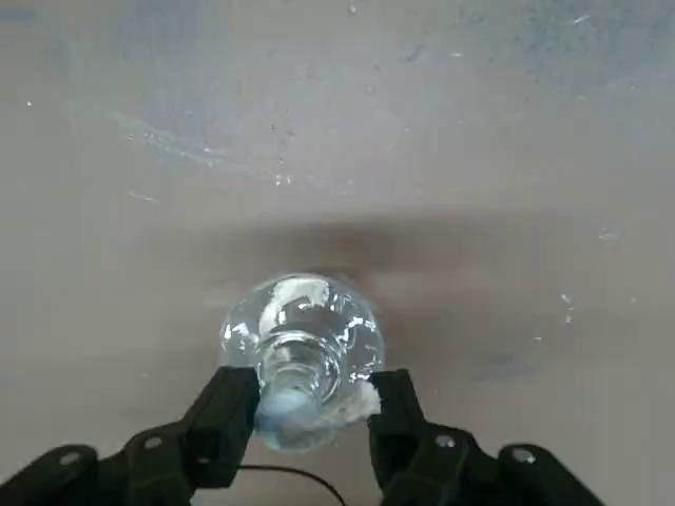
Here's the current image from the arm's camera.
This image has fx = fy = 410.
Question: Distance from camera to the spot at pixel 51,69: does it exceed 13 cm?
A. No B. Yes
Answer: B.

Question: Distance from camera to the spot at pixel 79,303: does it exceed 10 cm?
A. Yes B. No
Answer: A.

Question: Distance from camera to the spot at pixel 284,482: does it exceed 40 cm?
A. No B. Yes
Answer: A.

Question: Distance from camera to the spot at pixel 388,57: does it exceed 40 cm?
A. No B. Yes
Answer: A.

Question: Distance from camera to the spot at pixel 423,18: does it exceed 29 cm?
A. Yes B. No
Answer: B.

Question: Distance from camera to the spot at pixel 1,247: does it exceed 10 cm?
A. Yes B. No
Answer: A.

